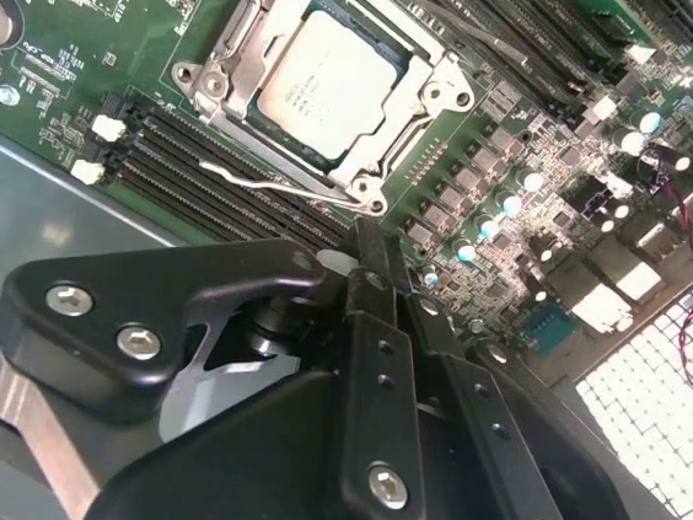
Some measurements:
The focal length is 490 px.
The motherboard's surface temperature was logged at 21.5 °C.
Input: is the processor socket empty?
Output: No, there's a processor sitting in it.
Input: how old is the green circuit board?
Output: Can't tell the board's age from the photo.
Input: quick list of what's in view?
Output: A black gripper with silver screws, a green motherboard with a processor in its socket, black memory slots, capacitors, some thin wires and a white grid surface.
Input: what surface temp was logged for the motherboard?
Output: It was logged at 21.5 °C.
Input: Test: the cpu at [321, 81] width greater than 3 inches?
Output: No
